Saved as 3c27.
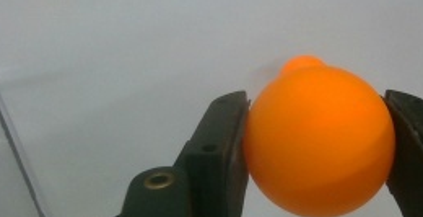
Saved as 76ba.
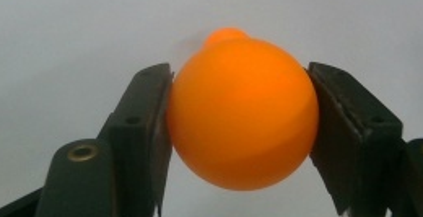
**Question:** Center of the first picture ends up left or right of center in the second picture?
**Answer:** left

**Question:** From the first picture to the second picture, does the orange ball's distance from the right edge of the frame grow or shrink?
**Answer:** grow

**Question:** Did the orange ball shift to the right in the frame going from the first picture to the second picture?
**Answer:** no

